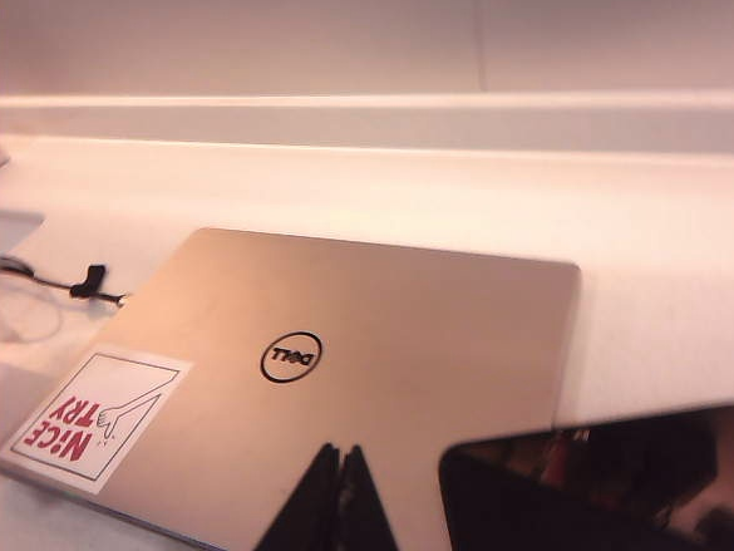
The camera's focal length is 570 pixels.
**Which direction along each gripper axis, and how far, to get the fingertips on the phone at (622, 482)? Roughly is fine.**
The gripper should go 4 in to the right, 6 in down and 4 in forward.

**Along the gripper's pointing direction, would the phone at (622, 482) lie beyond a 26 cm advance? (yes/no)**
No.

